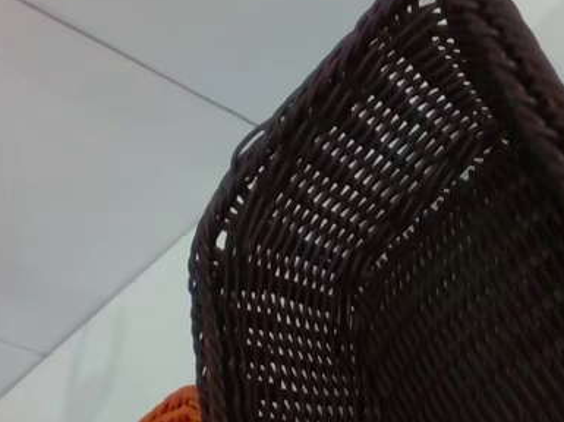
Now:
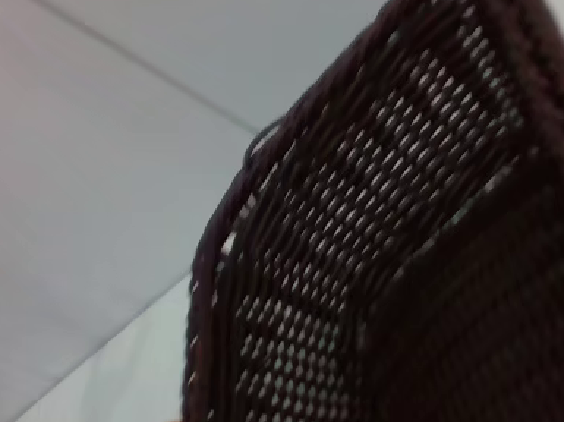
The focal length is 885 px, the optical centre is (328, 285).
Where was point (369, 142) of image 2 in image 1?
[351, 142]
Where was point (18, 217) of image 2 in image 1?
[8, 204]
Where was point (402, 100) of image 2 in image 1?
[380, 102]
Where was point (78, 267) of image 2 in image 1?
[65, 248]
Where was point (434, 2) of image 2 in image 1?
[408, 13]
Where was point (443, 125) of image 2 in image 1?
[419, 123]
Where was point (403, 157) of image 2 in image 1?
[383, 154]
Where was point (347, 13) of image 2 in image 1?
[317, 10]
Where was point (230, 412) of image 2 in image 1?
[243, 377]
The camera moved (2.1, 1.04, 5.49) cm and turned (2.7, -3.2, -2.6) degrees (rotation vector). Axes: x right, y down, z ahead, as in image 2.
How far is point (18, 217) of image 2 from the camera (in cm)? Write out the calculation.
Same point in image 1: (8, 204)
Lens distortion: small
Corrected for the turn = (8, 204) rotated by (-2.7, 3.2, 2.6) degrees = (67, 234)
Shift in x = 67 - 18 = 49 px
Pixels from centre = 67 - 328 = -261 px
Depth = (focal length * move right - pixels from centre * move ahead) / shift = (885 * 2.1 - (-261) * 5.49) / 49 = (1858.5 - (-1432.89)) / 49 = 3291.39 / 49 = 67.2 cm
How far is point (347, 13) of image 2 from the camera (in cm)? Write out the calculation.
Same point in image 1: (317, 10)
Lens distortion: small
Corrected for the turn = (317, 10) rotated by (-2.7, 3.2, 2.6) degrees = (378, 56)
Shift in y = 56 - 13 = 43 px
Pixels from centre = 56 - 285 = -229 px
Depth = (focal length * move down - pixels from centre * move ahead) / shift = (885 * 1.04 - (-229) * 5.49) / 43 = (920.4 - (-1257.21)) / 43 = 2177.61 / 43 = 50.6 cm
